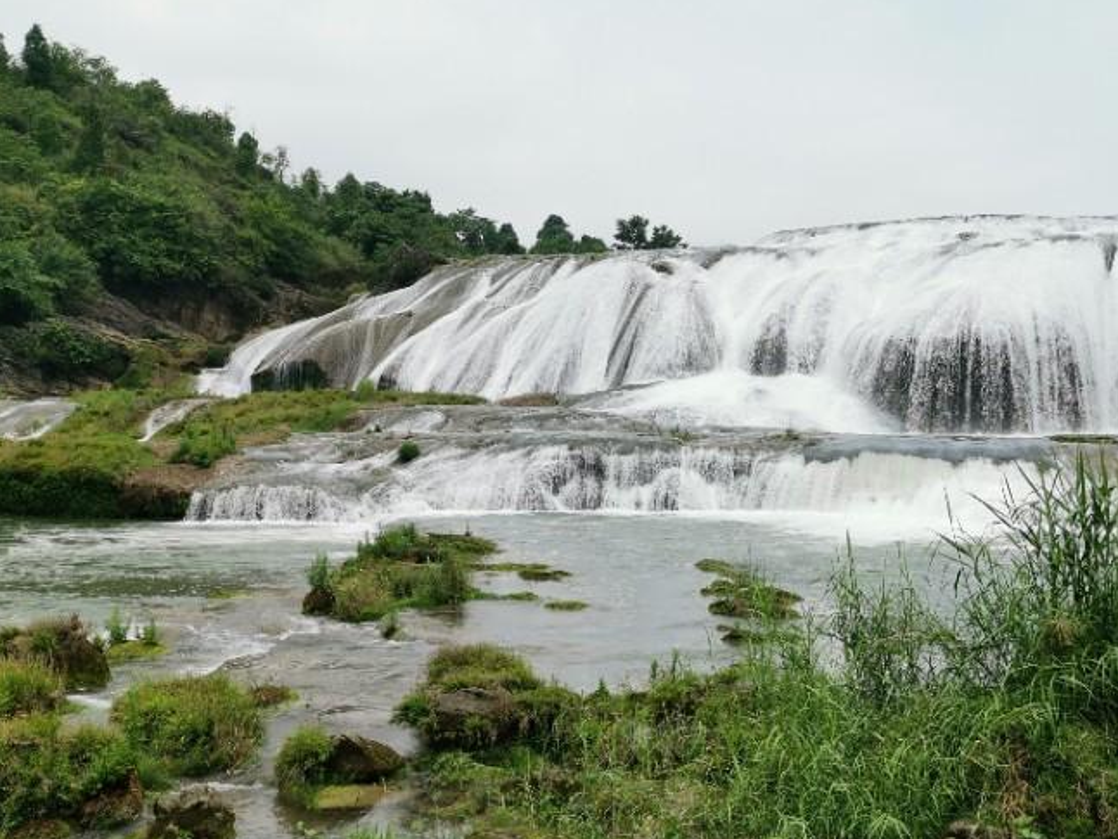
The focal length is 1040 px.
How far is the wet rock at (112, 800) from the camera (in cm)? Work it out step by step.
Opposite edges: (82, 826), (143, 786)
Physical size ≈ 39.2 cm
Size in the image = √((143 - 82)² + (826 - 786)²) = 73 px
Distance = focal length · physical size / size in the image = 1040 · 39.2 / 73 = 558.5 cm
